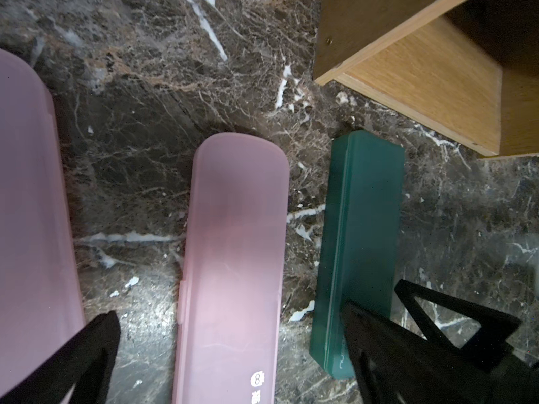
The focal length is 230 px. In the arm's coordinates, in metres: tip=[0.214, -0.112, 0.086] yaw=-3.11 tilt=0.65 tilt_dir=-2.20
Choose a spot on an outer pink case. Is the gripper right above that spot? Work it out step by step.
Outer pink case: at (231, 283)
Where the gripper would land: (198, 281)
Error right in the image ≈ 0.023 m
Error up in the image ≈ -0.005 m
Image right, in the arm's axes = (cos(yaw), sin(yaw)) = (cos(-3.11), sin(-3.11)) = (-1.000, -0.032)
Image up, in the arm's axes = (-sin(yaw), cos(yaw)) = (0.032, -1.000)
Move = error right · image right + error up · image up = 0.023 · (-1.000, -0.032) + (-0.005) · (0.032, -1.000) = (-0.023, 0.004) m
Goal = tip + move = (0.214, -0.112) + (-0.023, 0.004) = (0.191, -0.108) m
Length of the move = √((-0.023)² + 0.004²) = 0.023 m
Lined up (within 0.02 m)? 0.023 ≥ 0.02, so no
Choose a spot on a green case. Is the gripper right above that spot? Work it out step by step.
Green case: at (366, 166)
Where the gripper would land: (198, 281)
Error right in the image ≈ 0.149 m
Error up in the image ≈ 0.078 m
Image right, in the arm's axes = (cos(yaw), sin(yaw)) = (cos(-3.11), sin(-3.11)) = (-1.000, -0.032)
Image up, in the arm's axes = (-sin(yaw), cos(yaw)) = (0.032, -1.000)
Move = error right · image right + error up · image up = 0.149 · (-1.000, -0.032) + 0.078 · (0.032, -1.000) = (-0.147, -0.083) m
Goal = tip + move = (0.214, -0.112) + (-0.147, -0.083) = (0.067, -0.195) m
Length of the move = √((-0.147)² + (-0.083)²) = 0.169 m
Lined up (within 0.02 m)? 0.169 ≥ 0.02, so no
